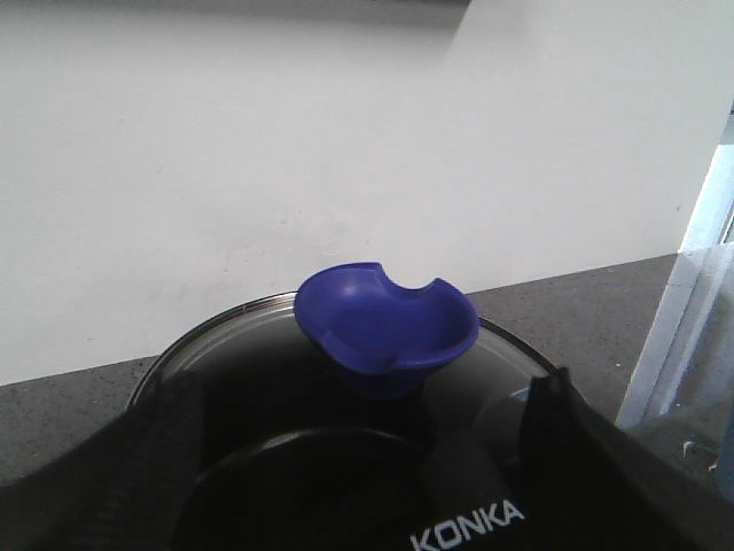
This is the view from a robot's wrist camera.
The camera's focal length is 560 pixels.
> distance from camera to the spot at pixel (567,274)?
Close to 25.2 inches.
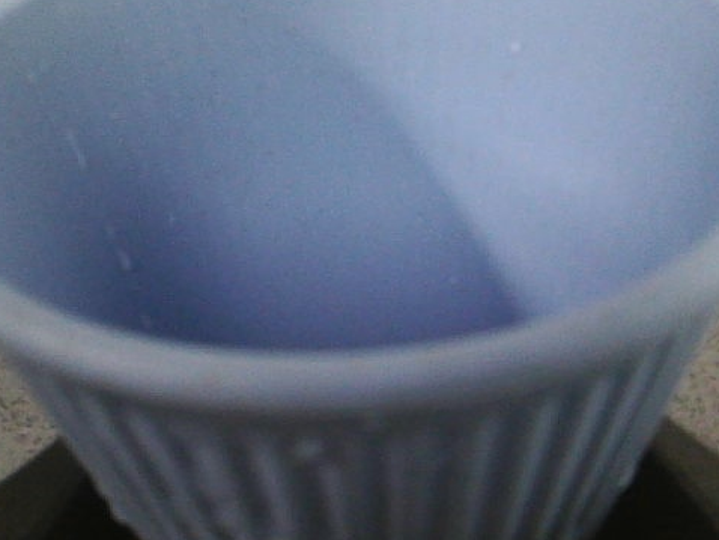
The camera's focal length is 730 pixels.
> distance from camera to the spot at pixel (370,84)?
Close to 4.4 inches.
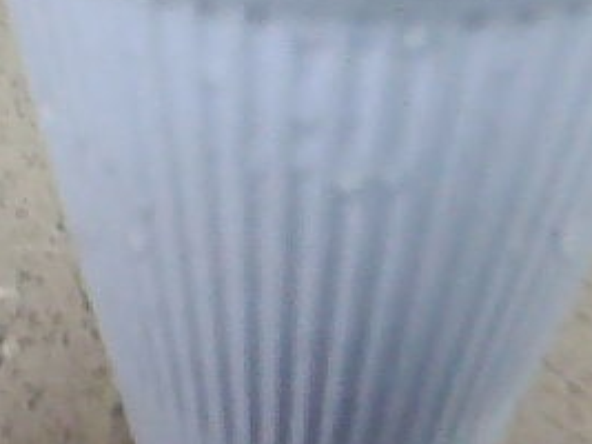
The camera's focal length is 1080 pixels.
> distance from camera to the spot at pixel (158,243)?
Close to 4.3 inches.
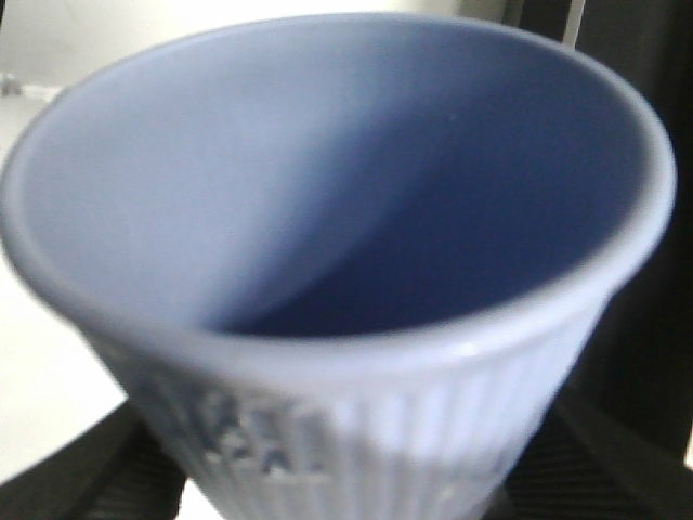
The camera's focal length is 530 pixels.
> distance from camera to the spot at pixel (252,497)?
Close to 2.8 inches.
